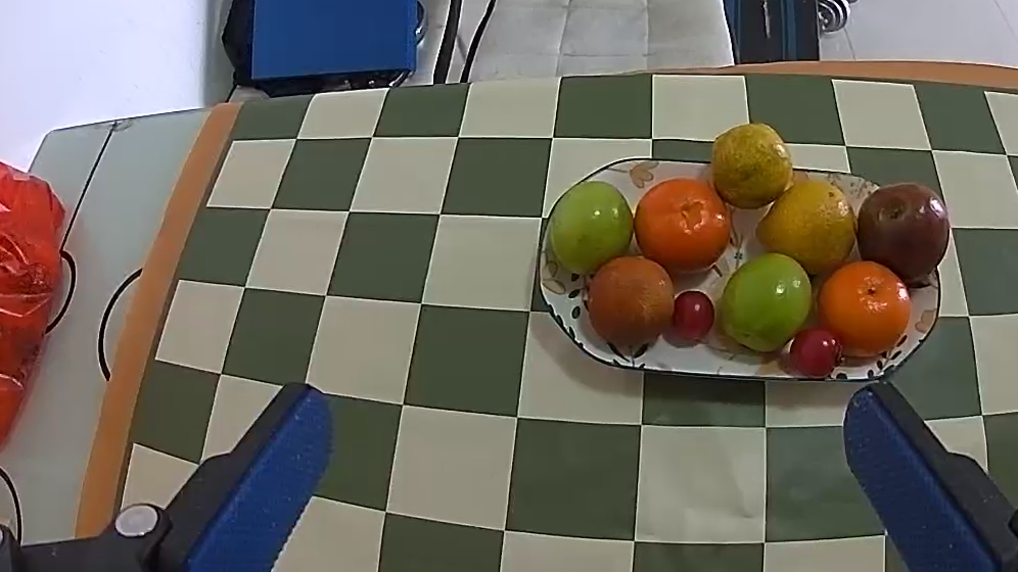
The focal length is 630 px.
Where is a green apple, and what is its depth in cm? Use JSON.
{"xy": [592, 227], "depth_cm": 39.8}
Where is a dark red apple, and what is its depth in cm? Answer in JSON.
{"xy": [904, 232], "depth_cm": 36.4}
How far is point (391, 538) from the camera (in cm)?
35.1
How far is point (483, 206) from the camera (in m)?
0.482
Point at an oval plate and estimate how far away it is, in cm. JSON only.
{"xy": [924, 319], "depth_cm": 37.4}
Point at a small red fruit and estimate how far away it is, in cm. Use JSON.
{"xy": [694, 316], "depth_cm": 38.9}
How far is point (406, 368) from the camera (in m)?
0.415
